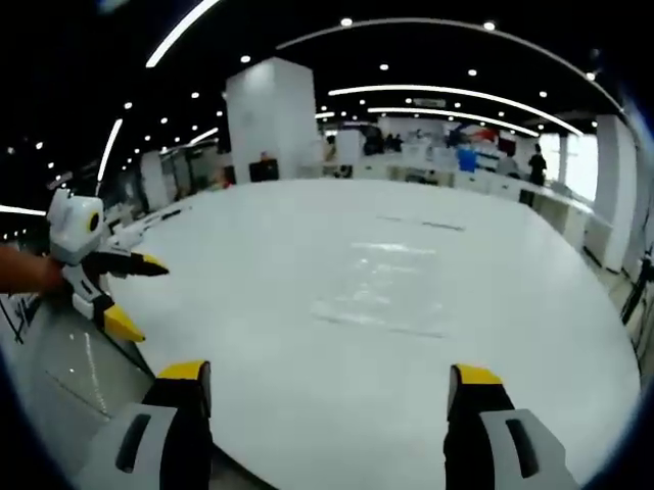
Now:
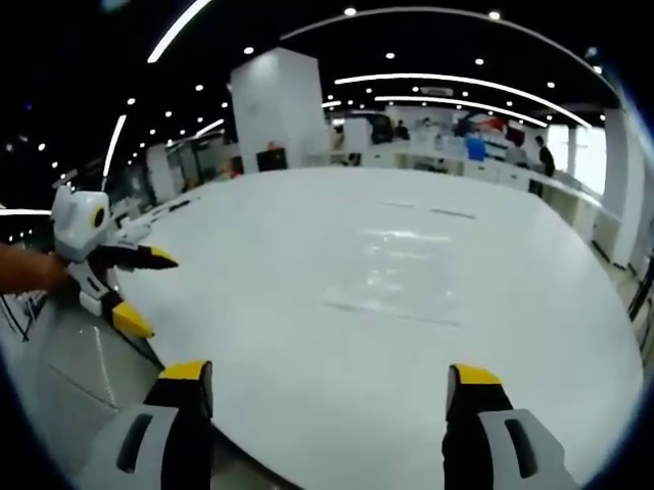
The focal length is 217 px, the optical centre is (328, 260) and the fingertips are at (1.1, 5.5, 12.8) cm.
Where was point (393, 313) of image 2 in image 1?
[383, 324]
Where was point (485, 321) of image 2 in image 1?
[475, 331]
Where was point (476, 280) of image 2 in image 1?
[466, 291]
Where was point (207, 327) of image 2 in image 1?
[198, 334]
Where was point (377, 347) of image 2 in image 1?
[367, 358]
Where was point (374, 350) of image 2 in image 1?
[364, 361]
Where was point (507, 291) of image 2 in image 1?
[497, 301]
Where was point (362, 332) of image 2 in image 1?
[351, 343]
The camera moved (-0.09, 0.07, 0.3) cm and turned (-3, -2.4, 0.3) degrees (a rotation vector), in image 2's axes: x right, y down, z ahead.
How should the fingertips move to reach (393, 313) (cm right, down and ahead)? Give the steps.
Same point in image 1: (383, 324)
Lens distortion: small
Without the rotation = (383, 324) rotated by (3, 2.4, -0.3) degrees = (392, 312)
Shift in x = 392 - 393 = -1 px, too small to triangulate
Depth ≈ 23.8 cm
Right of the camera ≈ 7.6 cm
Down from the camera ≈ 6.1 cm
Offset = (right, down, depth) - fingertips = (7.6, 6.1, 23.8) - (1.1, 5.5, 12.8) = (6.5, 0.6, 11.0) cm
If I closed now, would that point be between the fingertips? no
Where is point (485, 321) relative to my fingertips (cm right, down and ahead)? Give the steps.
Same point in image 1: (475, 331)
Lens distortion: too large to triangulate
Depth ≈ 20.1 cm
Right of the camera ≈ 18.8 cm
Down from the camera ≈ 7.3 cm
Offset = (right, down, depth) - fingertips = (18.8, 7.3, 20.1) - (1.1, 5.5, 12.8) = (17.7, 1.8, 7.3) cm
If I closed now, would that point be between the fingertips? no
